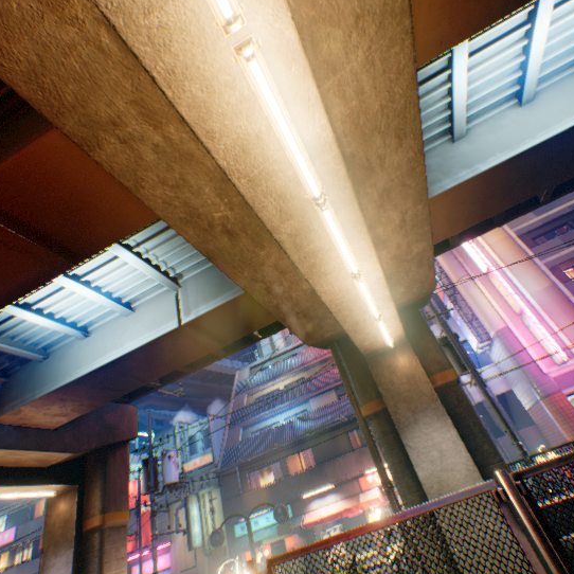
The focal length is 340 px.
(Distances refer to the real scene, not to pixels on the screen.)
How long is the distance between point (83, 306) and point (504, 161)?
12047 mm

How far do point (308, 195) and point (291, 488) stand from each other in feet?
73.9

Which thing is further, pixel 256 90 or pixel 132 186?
pixel 132 186

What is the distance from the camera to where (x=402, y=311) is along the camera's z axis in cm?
1204

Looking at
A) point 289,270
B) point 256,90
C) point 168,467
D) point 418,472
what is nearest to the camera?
point 256,90

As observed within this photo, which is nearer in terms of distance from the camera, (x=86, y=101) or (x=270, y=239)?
(x=86, y=101)

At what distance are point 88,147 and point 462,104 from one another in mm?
7868

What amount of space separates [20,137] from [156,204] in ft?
7.87

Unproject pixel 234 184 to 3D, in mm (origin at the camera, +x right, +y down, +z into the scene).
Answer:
(-715, -1405, 4615)

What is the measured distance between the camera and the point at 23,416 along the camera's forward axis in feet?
37.1

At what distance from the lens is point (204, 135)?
3.95 metres

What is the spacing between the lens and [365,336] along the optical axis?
10.1m

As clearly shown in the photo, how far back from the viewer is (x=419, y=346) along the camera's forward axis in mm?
11295

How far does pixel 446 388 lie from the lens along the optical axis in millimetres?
10513

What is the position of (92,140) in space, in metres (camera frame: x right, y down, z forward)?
(-2.45, -1.85, 4.26)

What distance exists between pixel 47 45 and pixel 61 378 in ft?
32.5

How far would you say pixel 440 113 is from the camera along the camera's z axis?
8.21 meters

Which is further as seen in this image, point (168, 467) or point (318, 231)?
point (168, 467)

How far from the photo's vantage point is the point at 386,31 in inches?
163

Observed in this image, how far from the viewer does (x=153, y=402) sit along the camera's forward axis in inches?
2016

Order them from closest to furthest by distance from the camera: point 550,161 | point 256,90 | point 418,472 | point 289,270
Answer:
1. point 256,90
2. point 289,270
3. point 550,161
4. point 418,472

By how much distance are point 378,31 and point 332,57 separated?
0.64 m

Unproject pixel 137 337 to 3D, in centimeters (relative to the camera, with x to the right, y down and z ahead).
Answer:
(-439, 146, 1005)
